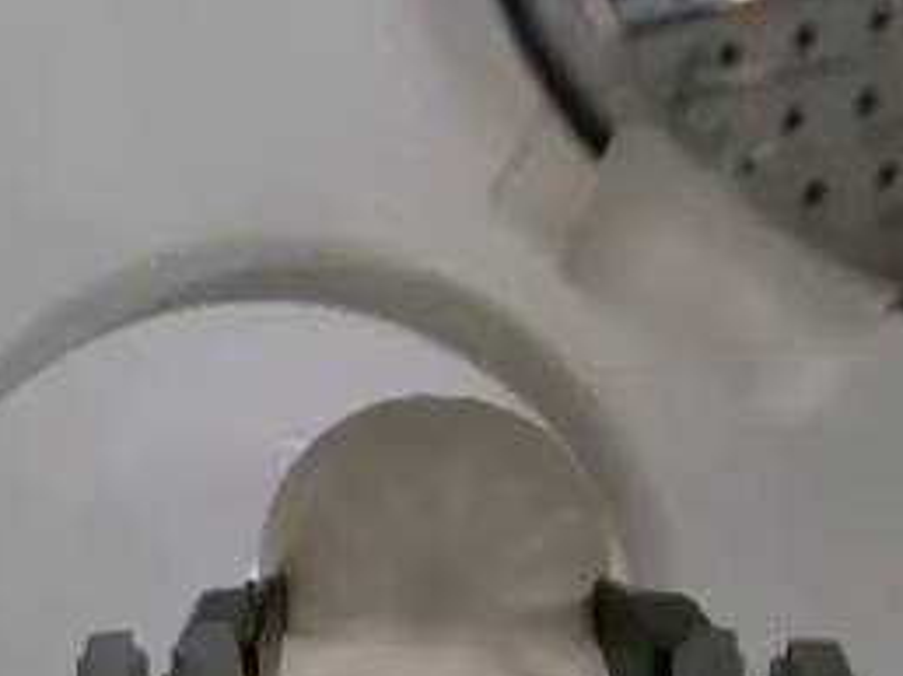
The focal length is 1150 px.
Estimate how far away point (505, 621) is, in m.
0.23
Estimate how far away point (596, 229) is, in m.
0.30
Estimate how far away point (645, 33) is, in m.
0.33
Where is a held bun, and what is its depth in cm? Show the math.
Location: (435, 562)
Endpoints: (260, 556), (610, 556)
Size in pixels = 610 - 260 = 350 px
Physical size: about 7.1 cm
Depth = focal length * physical size / size in pixels = 1150 * 7.1 / 350 = 23.3 cm
